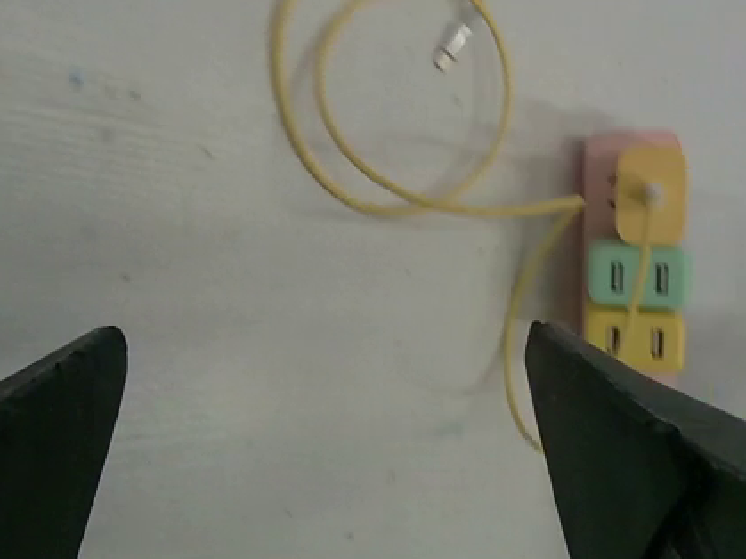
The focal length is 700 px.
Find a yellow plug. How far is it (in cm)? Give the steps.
Location: (648, 171)
Edge pixels: (651, 146), (651, 243)
Apparent size = 243 - 146 = 97 px
Real size: about 4.0 cm
Depth = focal length * real size / apparent size = 700 * 4.0 / 97 = 28.9 cm
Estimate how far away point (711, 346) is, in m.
0.452
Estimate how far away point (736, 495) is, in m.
0.068
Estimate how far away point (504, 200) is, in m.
0.328
